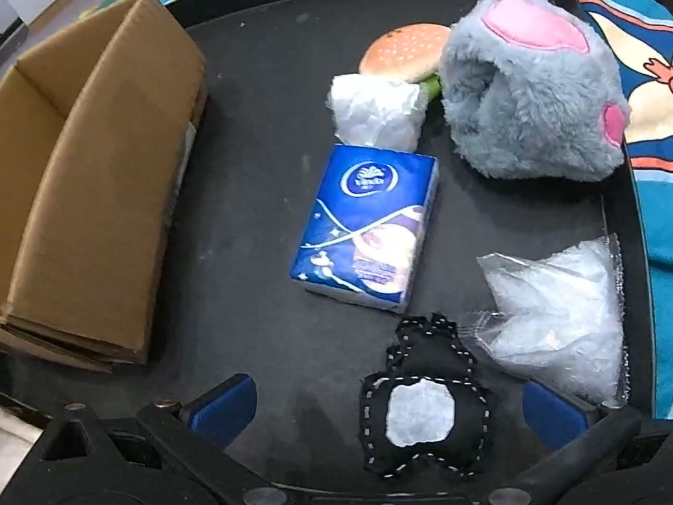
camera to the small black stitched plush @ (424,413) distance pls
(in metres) roughly 0.148 m
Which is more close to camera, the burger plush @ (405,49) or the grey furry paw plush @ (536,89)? the grey furry paw plush
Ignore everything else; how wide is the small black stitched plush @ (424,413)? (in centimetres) roughly 5.2 cm
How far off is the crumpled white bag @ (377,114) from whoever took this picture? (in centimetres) roughly 17.7 cm
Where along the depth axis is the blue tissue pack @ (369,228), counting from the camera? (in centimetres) roughly 17.3 cm
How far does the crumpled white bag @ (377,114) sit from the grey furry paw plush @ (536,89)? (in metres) roughly 0.074 m
